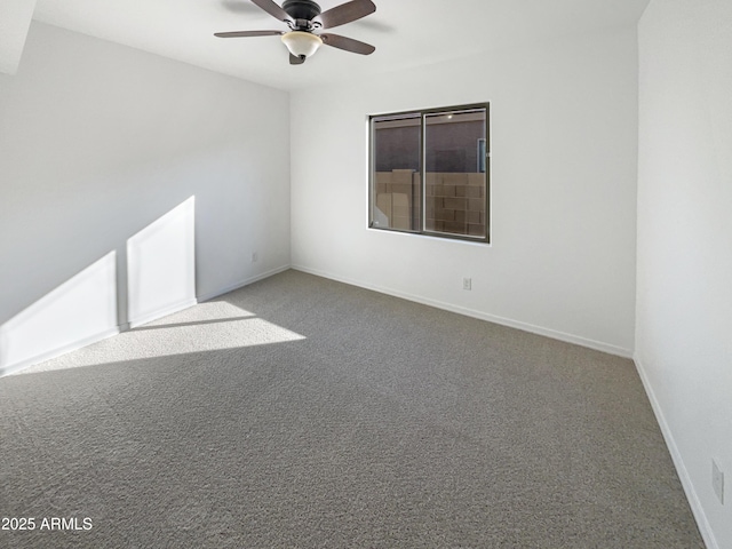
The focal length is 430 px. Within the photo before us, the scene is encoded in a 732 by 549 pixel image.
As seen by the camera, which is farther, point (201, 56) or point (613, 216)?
point (201, 56)

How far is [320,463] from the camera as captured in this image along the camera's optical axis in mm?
2014

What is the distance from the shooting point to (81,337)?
3416 millimetres

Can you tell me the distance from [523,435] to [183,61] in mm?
4234

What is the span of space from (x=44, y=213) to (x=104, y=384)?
1347 millimetres

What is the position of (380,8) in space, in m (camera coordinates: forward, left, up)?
(2.83, -0.09, 1.75)

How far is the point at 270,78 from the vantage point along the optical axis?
4766mm

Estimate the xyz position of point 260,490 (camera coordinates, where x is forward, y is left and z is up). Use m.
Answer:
(1.84, 0.45, -0.92)

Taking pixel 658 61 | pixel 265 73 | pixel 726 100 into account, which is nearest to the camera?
pixel 726 100

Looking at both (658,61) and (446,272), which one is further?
(446,272)

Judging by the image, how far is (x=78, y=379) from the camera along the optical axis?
2859mm

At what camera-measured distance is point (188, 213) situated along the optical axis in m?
4.32

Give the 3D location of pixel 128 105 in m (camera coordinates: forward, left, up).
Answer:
(3.61, 1.99, 1.42)

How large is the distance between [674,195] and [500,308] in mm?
1945

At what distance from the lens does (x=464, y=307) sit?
4195mm

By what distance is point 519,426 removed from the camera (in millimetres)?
2322

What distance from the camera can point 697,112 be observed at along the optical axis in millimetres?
1808

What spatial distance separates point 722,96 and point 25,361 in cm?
416

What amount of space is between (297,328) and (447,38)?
2699 millimetres

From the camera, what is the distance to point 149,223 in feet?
12.9

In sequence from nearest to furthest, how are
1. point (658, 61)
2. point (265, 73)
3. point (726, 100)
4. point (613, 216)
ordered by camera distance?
1. point (726, 100)
2. point (658, 61)
3. point (613, 216)
4. point (265, 73)

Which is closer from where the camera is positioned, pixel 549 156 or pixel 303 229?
pixel 549 156

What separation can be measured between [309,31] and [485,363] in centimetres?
257
